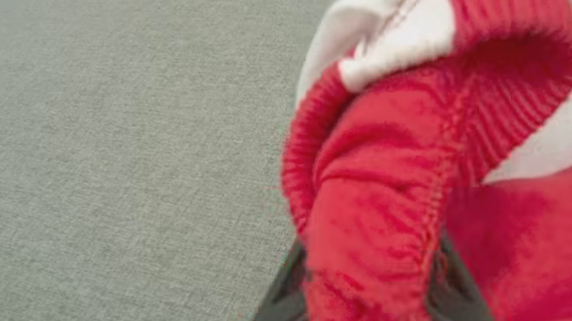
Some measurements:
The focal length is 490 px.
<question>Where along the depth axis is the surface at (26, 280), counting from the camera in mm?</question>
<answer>Approx. 219 millimetres</answer>
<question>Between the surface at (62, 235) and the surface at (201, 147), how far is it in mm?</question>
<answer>Approx. 72 millimetres</answer>
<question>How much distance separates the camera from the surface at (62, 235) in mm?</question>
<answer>Approx. 228 millimetres</answer>
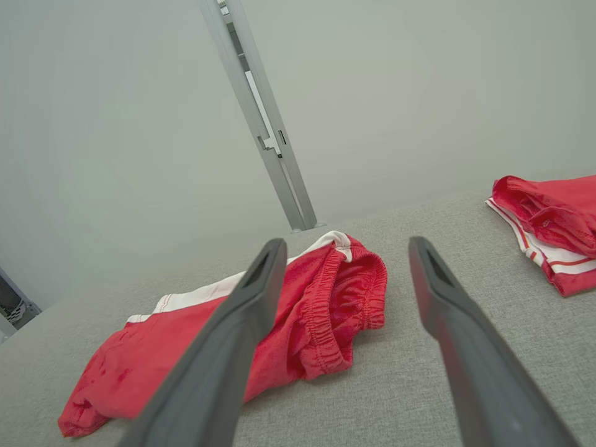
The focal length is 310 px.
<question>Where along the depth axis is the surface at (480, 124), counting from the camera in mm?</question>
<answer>Approx. 664 millimetres</answer>
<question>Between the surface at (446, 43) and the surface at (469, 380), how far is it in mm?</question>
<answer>Approx. 738 millimetres</answer>
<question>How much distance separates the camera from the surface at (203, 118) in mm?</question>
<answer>Approx. 760 millimetres</answer>
